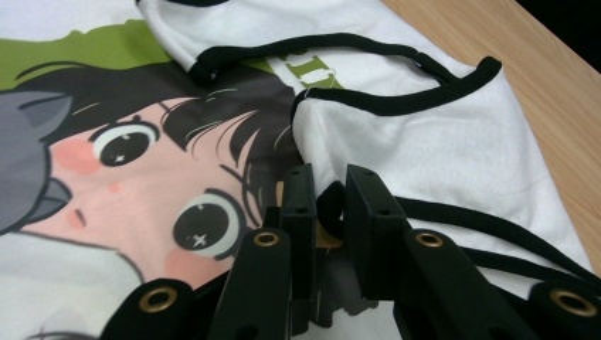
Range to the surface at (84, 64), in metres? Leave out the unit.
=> 0.128
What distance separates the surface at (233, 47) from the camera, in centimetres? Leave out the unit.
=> 13.5
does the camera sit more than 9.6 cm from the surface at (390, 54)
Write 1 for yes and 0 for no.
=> 1
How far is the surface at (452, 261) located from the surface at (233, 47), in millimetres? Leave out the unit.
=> 119
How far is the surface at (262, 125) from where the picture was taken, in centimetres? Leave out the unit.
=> 14.0
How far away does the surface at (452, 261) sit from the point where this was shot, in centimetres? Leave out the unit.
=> 6.2
